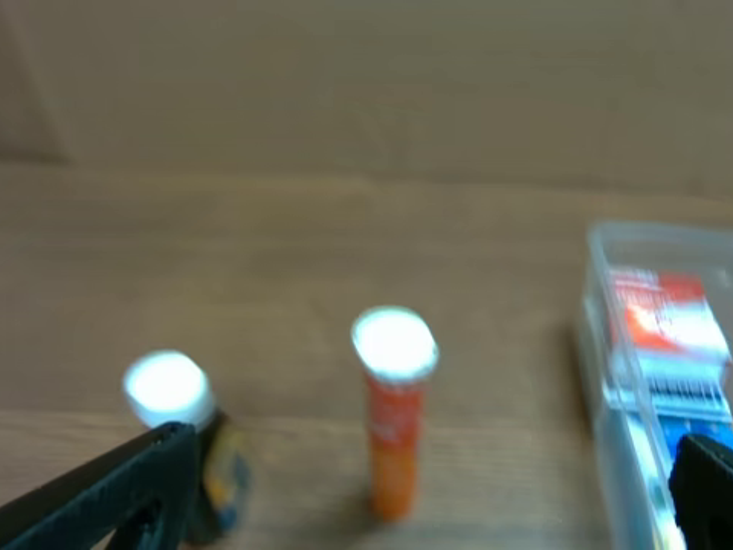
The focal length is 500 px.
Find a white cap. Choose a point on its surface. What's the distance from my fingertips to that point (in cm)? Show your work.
Where the fingertips would meet: at (429, 452), depth ≈ 9.5 cm
White cap: at (165, 382), depth ≈ 22.4 cm
Forward = object depth - fingertip depth = 22.4 - 9.5 = 12.9 cm
Right of the fingertips ≈ -12.1 cm
Down from the fingertips ≈ 1.4 cm
Straight-line distance = sqrt(forward^2 + right^2 + down^2) = sqrt(12.9^2 + (-12.1)^2 + 1.4^2) = 17.7 cm
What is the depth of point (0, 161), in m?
0.623
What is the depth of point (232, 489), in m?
0.271
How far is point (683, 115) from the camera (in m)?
0.606
